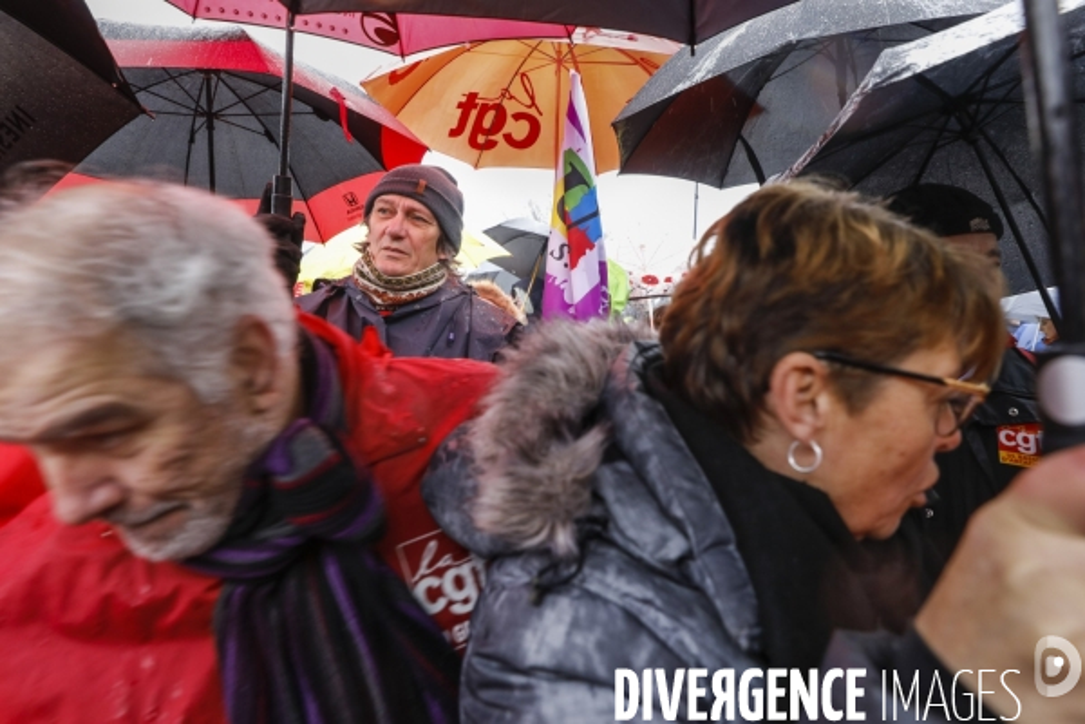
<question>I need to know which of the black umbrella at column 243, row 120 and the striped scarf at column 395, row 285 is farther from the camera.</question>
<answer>The black umbrella.</answer>
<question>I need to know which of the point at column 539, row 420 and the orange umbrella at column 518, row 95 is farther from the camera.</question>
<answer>The orange umbrella at column 518, row 95.</answer>
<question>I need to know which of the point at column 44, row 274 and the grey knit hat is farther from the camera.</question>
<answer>The grey knit hat.</answer>
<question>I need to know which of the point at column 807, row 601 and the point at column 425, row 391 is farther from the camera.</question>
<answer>The point at column 425, row 391.</answer>
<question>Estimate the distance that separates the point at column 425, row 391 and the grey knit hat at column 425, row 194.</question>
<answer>3.7 feet.</answer>
